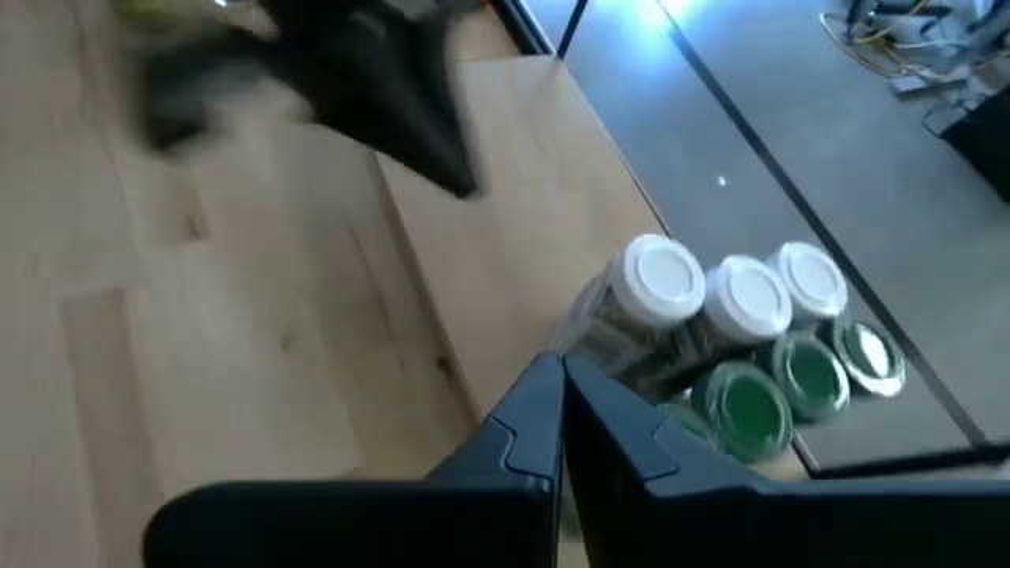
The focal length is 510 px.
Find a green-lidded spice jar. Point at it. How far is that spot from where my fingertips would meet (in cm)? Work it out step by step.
Where the fingertips would meet: pixel (563, 374), depth ≈ 10.9 cm
Green-lidded spice jar: pixel (737, 399), depth ≈ 22.6 cm
Ahead = object depth - fingertip depth = 22.6 - 10.9 = 11.7 cm
Right of the fingertips ≈ 8.8 cm
Down from the fingertips ≈ 3.1 cm
Distance = sqrt(ahead^2 + right^2 + down^2) = sqrt(11.7^2 + 8.8^2 + 3.1^2) = 15.0 cm
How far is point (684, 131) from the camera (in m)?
1.86
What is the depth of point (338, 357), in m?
0.34
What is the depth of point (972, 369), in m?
1.75
